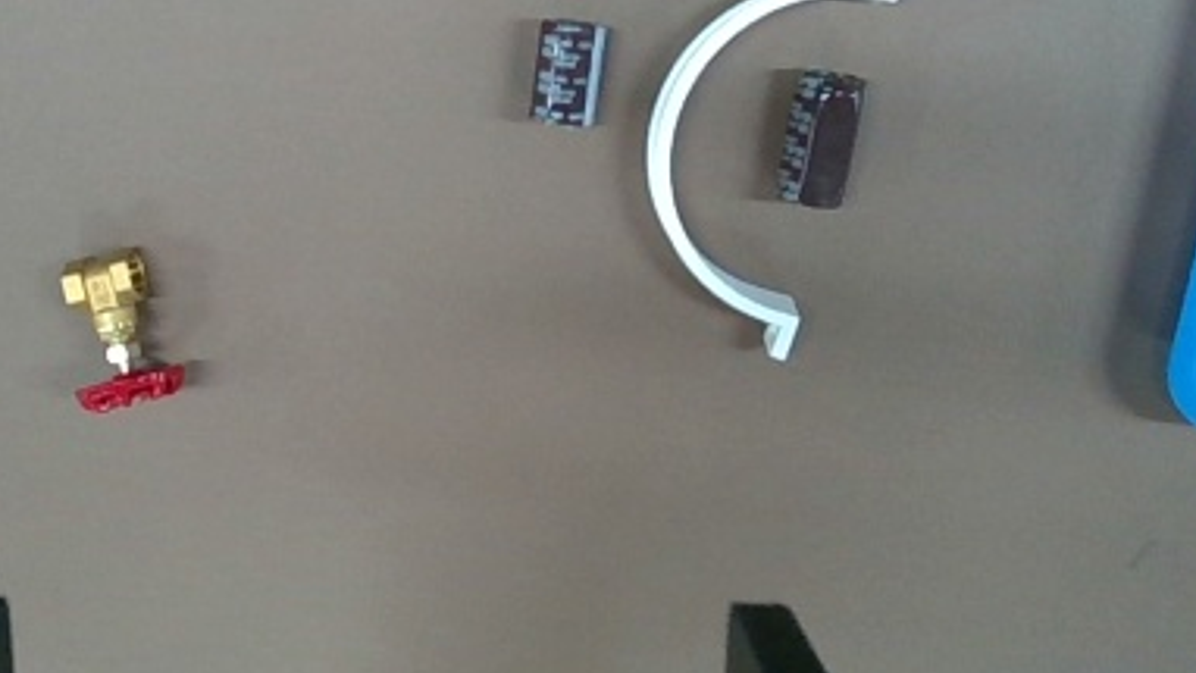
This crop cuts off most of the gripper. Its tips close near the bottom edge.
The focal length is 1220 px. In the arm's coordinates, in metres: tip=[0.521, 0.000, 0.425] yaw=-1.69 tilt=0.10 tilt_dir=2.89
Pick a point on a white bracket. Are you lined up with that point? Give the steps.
White bracket: at (771, 308)
Going straight down, the gripper lands at: (436, 169)
Offset right in the image ≈ 0.158 m
Offset up in the image ≈ -0.064 m
Image right, in the arm's axes = (cos(yaw), sin(yaw)) = (cos(-1.69), sin(-1.69)) = (-0.119, -0.993)
Image up, in the arm's axes = (-sin(yaw), cos(yaw)) = (0.993, -0.119)
Move = offset right × image right + offset up × image up = 0.158 × (-0.119, -0.993) + (-0.064) × (0.993, -0.119) = (-0.082, -0.149) m
Target = tip + move = (0.521, 0.000) + (-0.082, -0.149) = (0.439, -0.149) m
Length of the move = √((-0.082)² + (-0.149)²) = 0.170 m
Lined up (within 0.02 m)? 0.170 ≥ 0.02, so no
